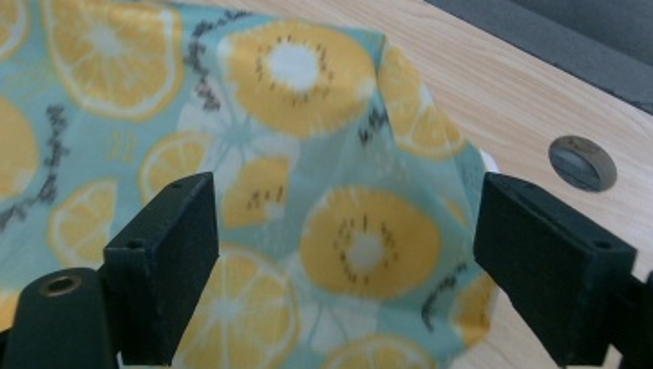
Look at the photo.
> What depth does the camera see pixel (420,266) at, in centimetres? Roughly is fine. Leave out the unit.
21
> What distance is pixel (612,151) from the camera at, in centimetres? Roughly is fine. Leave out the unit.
30
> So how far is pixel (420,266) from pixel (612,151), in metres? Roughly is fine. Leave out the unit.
0.20
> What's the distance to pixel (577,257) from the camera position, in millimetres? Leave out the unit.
69
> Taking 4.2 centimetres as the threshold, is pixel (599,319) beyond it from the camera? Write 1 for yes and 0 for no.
1
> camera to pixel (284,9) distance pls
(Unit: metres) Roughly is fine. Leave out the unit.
0.35
